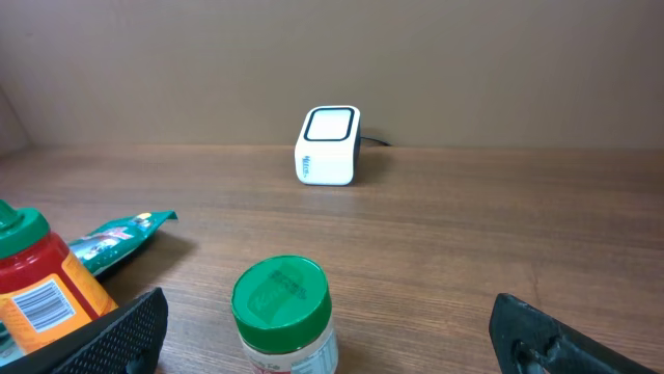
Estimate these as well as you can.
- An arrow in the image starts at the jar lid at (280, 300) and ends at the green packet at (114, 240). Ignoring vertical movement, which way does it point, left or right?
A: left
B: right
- A: left
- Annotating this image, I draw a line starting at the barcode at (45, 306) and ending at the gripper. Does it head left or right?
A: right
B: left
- A: right
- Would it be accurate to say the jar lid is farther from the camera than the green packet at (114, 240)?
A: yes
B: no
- B: no
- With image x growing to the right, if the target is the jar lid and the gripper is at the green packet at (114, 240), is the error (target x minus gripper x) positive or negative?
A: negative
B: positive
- B: positive
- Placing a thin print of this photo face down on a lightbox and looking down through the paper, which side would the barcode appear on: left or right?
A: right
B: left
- A: right
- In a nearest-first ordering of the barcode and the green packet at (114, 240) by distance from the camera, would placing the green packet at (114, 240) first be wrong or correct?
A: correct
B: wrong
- B: wrong
